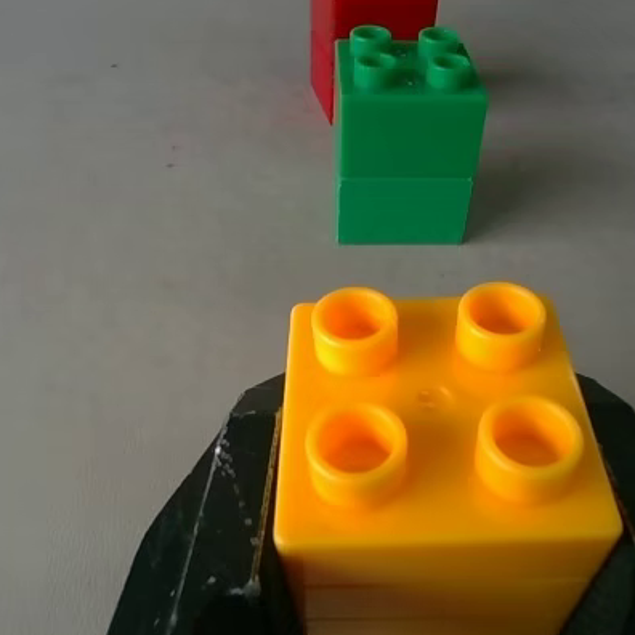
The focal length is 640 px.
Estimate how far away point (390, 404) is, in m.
0.069
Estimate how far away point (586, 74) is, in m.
0.224
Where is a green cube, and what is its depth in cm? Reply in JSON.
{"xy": [409, 95], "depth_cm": 13.3}
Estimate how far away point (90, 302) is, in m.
0.136
